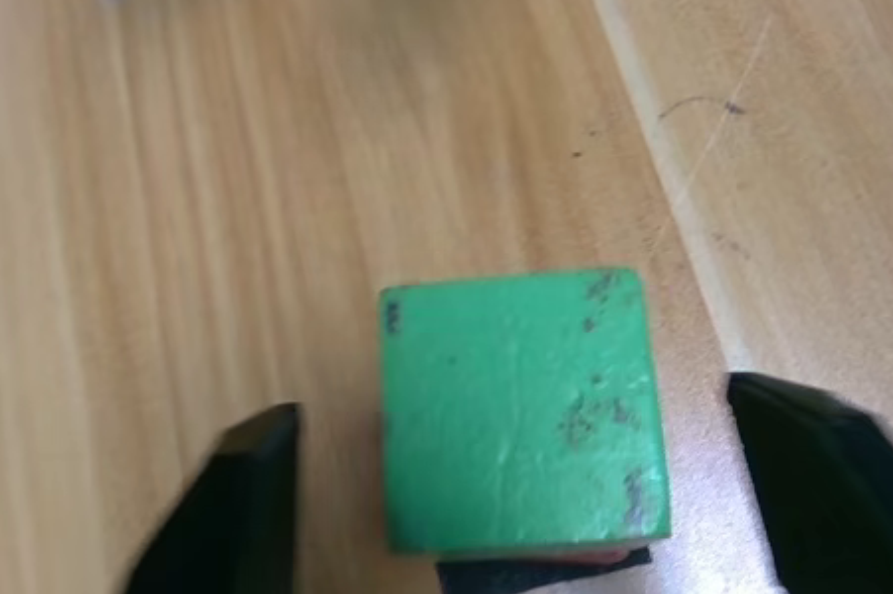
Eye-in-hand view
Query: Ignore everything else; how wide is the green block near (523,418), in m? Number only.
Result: 0.040
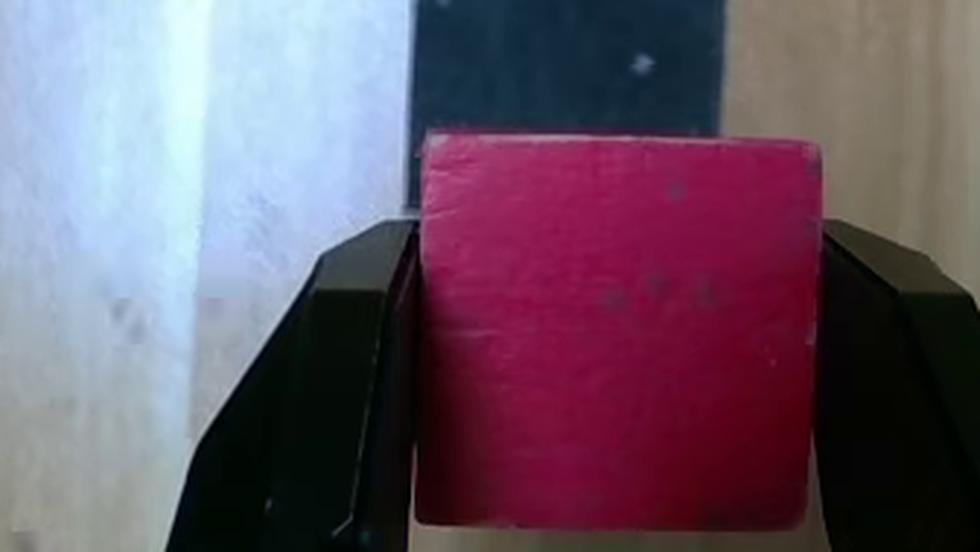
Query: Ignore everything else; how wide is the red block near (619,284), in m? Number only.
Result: 0.040
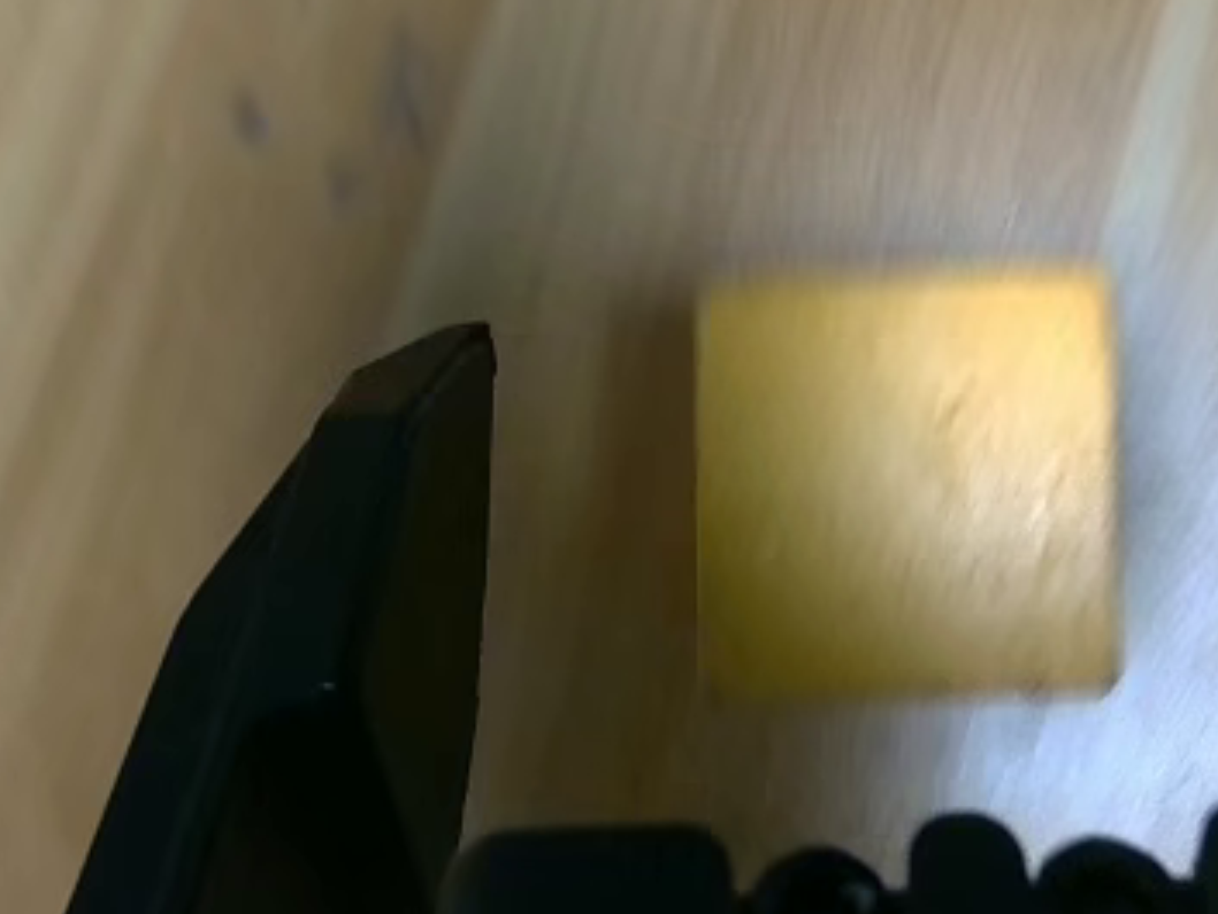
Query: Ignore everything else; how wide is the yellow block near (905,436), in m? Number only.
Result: 0.037
